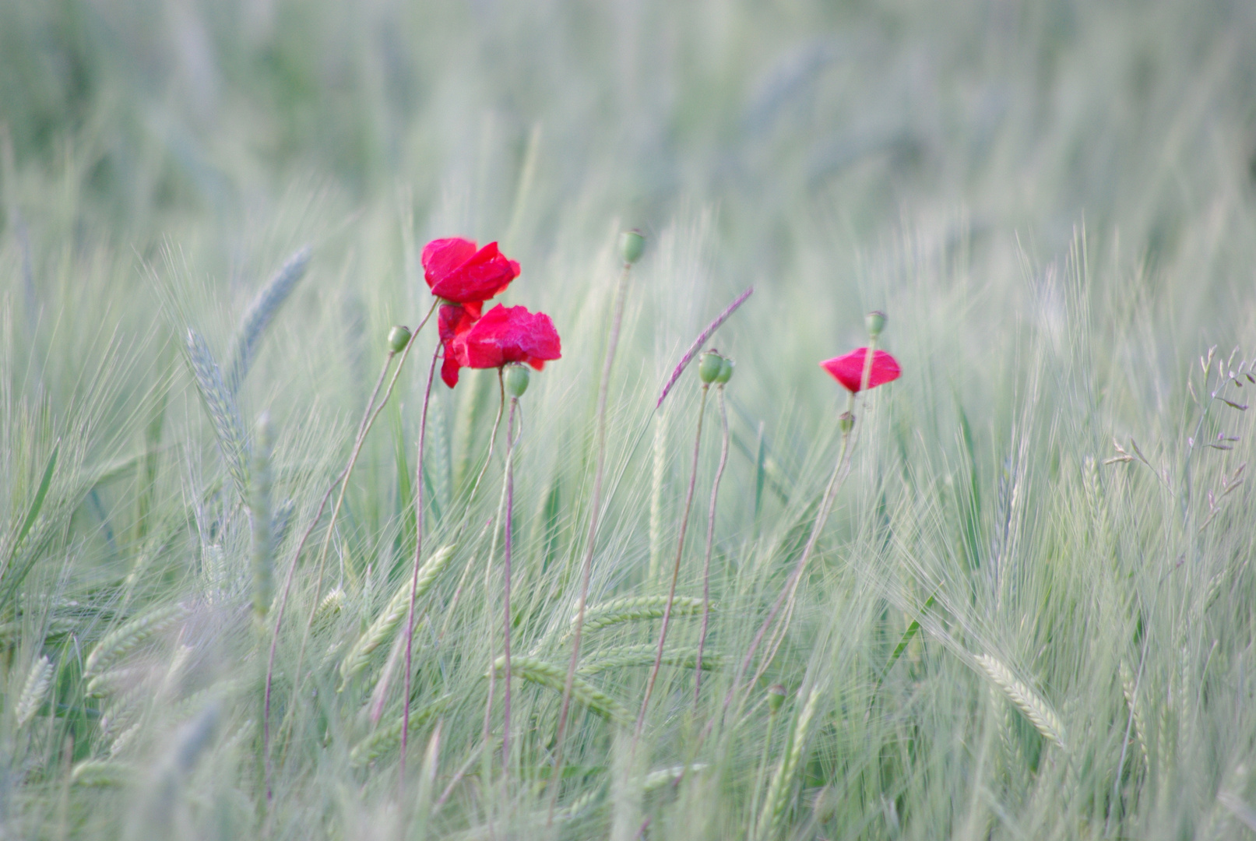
Question: hey which is further back, the slender weed sprig at (596, 497) or the barley ear at (262, 520)
Answer: slender weed sprig

Question: Along the viewing direction, how far away is the red poppy flower at (495, 339)? I need it in centimetres.
Answer: 58

Question: Distance from the spot at (476, 272) to the red poppy flower at (495, 339)? I need it in centimetres.
Answer: 6

Question: Tell me which of the spot at (1120, 708) and the spot at (537, 463) sits nearer to the lens.
Answer: spot at (1120, 708)

